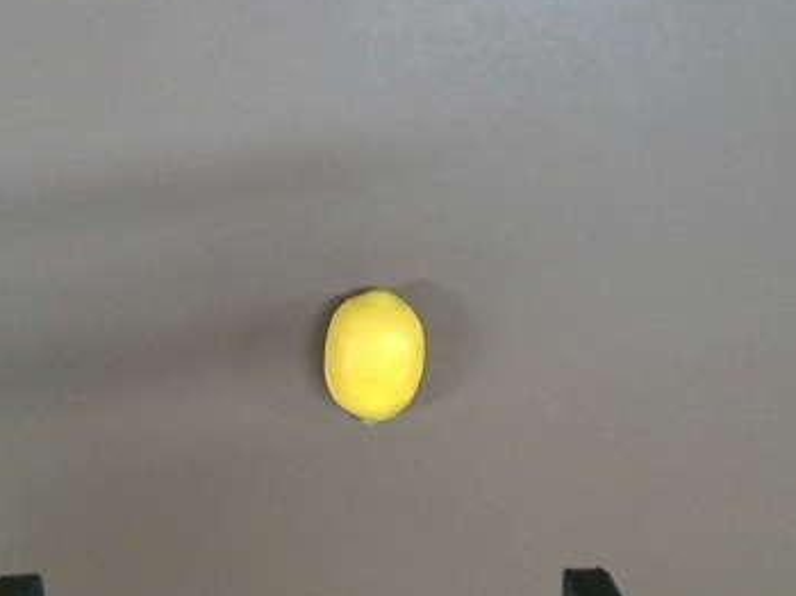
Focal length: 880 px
Planning a pinch grasp on the lemon: how wide is it? Answer: ~61 millimetres
